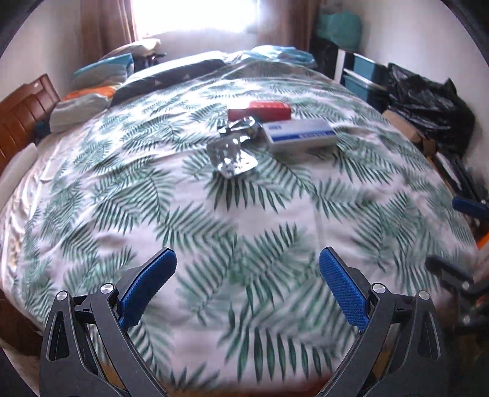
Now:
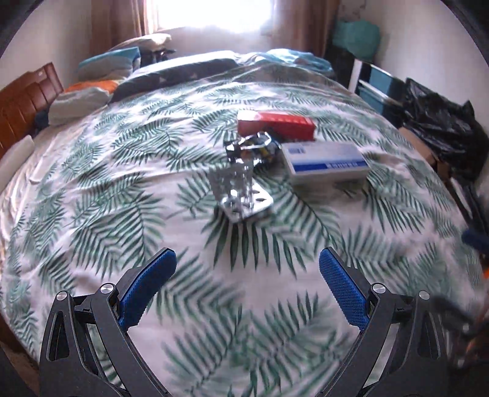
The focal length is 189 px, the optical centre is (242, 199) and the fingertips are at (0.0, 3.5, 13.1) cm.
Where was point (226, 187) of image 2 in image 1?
[221, 157]
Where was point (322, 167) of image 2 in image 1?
[295, 137]
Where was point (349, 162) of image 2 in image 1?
[318, 132]
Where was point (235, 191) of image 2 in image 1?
[228, 158]
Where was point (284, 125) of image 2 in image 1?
[266, 110]
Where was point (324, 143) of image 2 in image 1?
[298, 121]
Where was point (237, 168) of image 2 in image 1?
[228, 141]
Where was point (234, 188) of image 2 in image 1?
[227, 156]
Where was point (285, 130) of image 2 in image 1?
[266, 114]
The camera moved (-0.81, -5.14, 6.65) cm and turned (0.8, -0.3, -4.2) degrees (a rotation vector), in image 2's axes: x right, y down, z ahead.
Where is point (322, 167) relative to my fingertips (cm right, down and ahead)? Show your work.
In image 1: (295, 137)
Lens distortion: too large to triangulate
Estimated depth ~ 23.6 cm
Right of the camera ~ 10.7 cm
Down from the camera ~ -4.3 cm
From the fingertips = (right, down, depth) - fingertips = (10.7, -4.3, 23.6) - (0.0, 3.5, 13.1) = (10.7, -7.8, 10.5) cm
Is that point where the fingertips would close? no
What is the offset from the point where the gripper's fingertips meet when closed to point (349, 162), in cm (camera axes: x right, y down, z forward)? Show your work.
In image 1: (318, 132)
Lens distortion: too large to triangulate
Estimated depth ~ 24.1 cm
Right of the camera ~ 15.6 cm
Down from the camera ~ -5.5 cm
From the fingertips = (right, down, depth) - fingertips = (15.6, -5.5, 24.1) - (0.0, 3.5, 13.1) = (15.6, -9.0, 11.0) cm
Is that point where the fingertips would close? no
